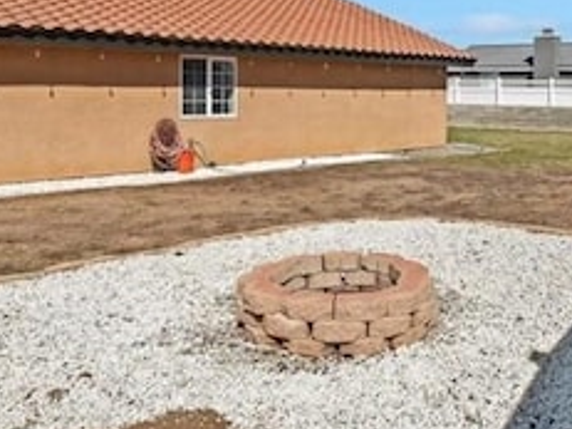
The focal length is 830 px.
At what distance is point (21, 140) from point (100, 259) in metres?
6.77

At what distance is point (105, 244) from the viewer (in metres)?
9.56

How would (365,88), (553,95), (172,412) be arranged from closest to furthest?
(172,412)
(365,88)
(553,95)

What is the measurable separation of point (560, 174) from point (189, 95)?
301 inches

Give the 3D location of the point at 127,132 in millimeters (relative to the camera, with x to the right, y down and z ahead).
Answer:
(-2914, -1589, 16148)

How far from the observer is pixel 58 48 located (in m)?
15.0

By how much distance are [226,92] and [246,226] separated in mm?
8041

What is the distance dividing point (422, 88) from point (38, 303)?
16801mm

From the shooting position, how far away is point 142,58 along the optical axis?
16224 mm

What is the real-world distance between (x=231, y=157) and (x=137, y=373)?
12542 mm

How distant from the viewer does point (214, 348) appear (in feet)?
19.7

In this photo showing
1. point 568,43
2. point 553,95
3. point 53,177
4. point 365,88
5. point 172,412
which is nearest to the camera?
point 172,412

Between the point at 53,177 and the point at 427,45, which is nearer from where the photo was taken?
the point at 53,177

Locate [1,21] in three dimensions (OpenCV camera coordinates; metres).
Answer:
(-4.59, -3.21, 14.16)

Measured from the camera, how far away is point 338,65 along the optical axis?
19941mm

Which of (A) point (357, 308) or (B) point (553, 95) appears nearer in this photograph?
(A) point (357, 308)

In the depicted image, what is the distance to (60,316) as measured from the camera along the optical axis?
6.87 m

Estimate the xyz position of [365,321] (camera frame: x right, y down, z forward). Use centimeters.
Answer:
(55, 71, 570)

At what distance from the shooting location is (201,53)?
56.2 ft

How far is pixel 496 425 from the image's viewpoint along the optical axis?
456cm

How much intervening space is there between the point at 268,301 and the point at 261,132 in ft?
41.9

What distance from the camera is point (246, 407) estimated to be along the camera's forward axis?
499 cm

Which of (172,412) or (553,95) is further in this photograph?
(553,95)
